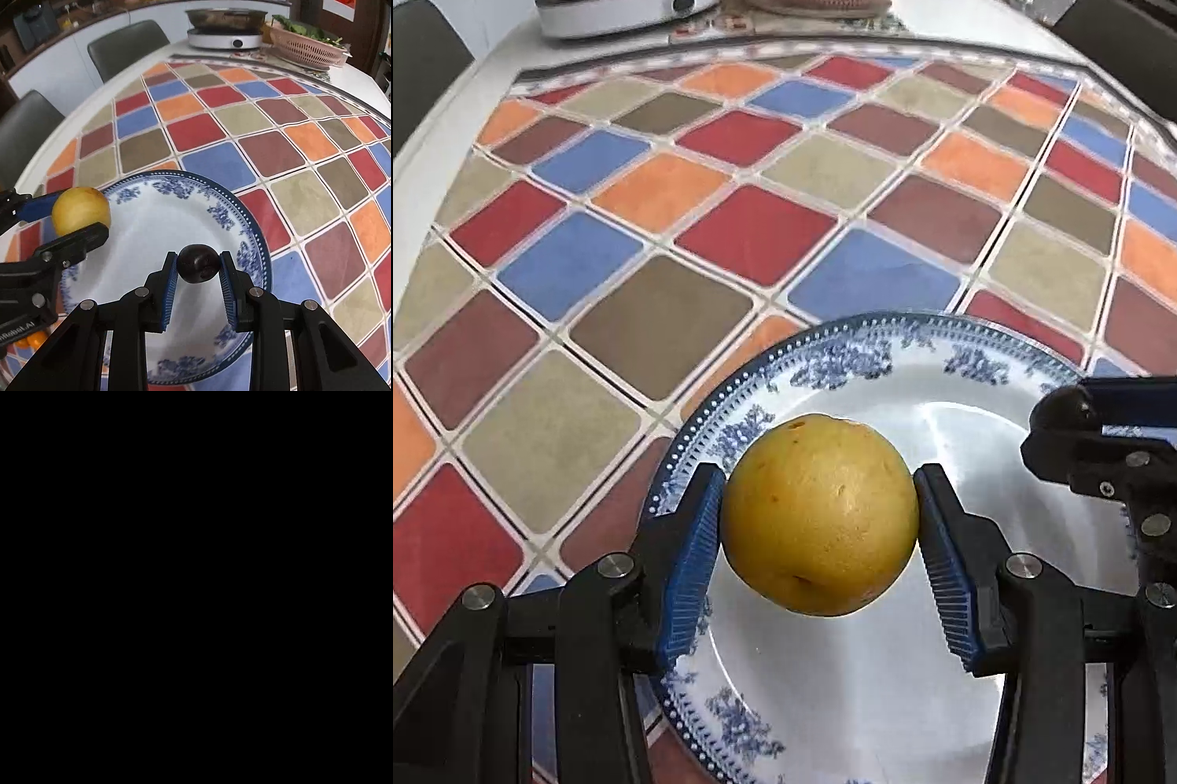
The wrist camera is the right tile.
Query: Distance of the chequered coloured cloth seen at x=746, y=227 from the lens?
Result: 25.9 centimetres
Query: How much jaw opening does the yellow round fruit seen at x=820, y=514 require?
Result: 4.3 centimetres
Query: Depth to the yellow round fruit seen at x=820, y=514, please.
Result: 9.1 centimetres
